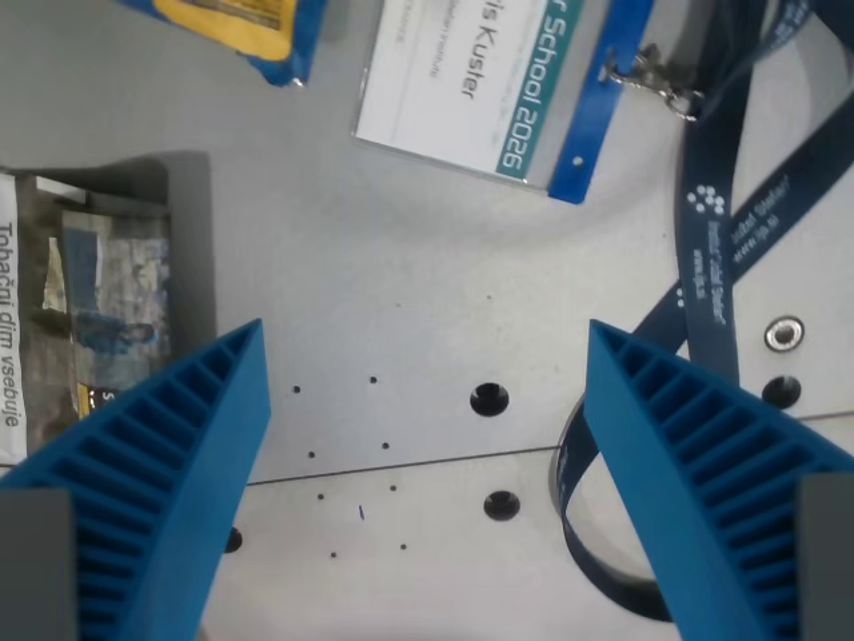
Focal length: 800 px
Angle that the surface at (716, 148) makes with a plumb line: 79°
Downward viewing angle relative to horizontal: 66°
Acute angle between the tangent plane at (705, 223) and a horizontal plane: 23°
